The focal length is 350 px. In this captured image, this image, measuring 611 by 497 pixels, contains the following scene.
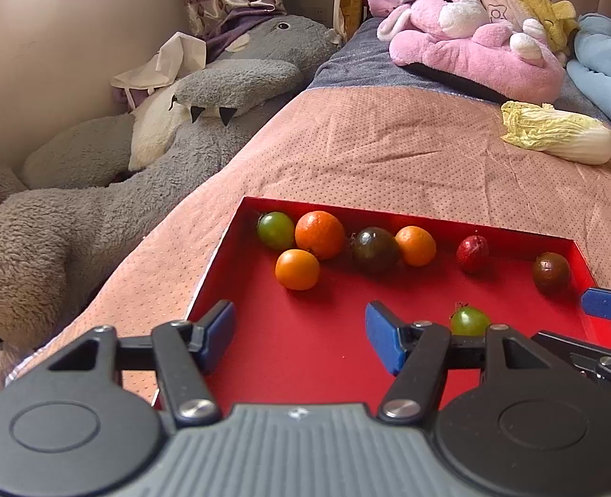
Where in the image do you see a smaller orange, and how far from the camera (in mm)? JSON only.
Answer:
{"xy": [297, 269], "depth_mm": 254}

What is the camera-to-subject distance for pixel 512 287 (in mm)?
273

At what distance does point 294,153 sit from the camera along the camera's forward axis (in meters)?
0.40

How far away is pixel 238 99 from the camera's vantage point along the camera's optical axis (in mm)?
747

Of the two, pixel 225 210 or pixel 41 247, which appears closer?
pixel 225 210

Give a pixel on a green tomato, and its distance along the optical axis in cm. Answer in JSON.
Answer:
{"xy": [275, 229], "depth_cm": 28.2}

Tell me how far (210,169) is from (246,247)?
50.2 cm

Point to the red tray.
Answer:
(357, 310)

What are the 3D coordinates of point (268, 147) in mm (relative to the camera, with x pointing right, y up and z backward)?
(-46, 122, -413)

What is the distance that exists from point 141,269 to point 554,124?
1.896ft

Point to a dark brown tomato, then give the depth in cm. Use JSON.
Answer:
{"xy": [551, 273], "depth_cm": 25.0}

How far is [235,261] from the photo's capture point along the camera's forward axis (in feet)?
0.91

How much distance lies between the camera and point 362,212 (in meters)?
0.29

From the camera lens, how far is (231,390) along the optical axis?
0.21 metres

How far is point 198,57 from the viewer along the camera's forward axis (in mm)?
1008

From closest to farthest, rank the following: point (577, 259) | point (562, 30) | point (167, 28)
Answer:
1. point (577, 259)
2. point (562, 30)
3. point (167, 28)

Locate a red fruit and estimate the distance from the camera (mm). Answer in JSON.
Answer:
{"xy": [472, 255], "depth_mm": 271}

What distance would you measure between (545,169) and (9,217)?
2.881 feet

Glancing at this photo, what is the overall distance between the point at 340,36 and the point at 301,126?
96.6 centimetres

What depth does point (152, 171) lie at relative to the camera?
727 millimetres

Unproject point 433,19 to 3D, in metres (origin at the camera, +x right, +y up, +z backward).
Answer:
(0.257, 0.447, -0.550)

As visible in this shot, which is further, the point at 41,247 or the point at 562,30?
the point at 562,30
